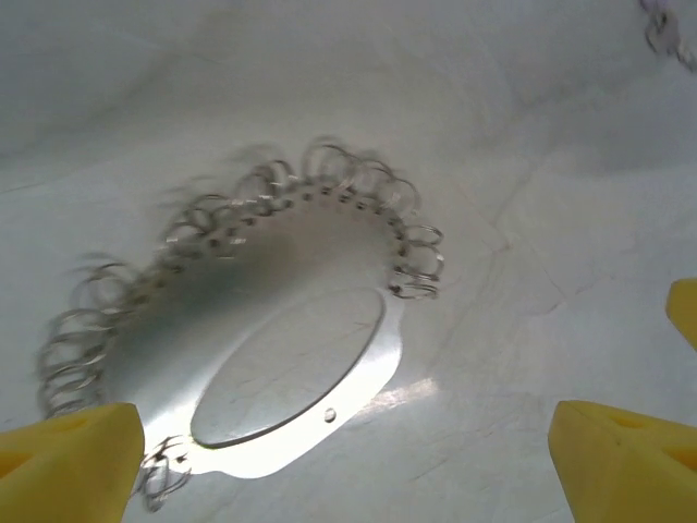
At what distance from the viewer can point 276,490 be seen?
0.22 meters

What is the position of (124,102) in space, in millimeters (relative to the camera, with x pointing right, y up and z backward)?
(-90, 66, -176)

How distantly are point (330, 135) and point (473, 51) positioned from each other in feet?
0.31

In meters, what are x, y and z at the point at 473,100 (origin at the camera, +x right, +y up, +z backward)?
(0.071, 0.088, -0.230)

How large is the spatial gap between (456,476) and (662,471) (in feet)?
0.72

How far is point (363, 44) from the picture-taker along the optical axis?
8.14 inches

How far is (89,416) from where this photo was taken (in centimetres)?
8.3

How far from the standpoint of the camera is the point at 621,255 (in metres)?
0.28

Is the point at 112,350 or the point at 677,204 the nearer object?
the point at 112,350

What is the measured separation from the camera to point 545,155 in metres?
0.25

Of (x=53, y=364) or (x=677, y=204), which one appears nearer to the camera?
(x=53, y=364)

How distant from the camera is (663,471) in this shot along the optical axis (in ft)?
0.21

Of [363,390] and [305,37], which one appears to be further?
[363,390]

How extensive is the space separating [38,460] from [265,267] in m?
0.14

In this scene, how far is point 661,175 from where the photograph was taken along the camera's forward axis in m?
0.28

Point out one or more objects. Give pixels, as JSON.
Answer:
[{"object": "keyring", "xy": [316, 427]}]

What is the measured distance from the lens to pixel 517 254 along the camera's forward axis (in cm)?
25.2

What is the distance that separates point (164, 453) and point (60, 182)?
128 millimetres
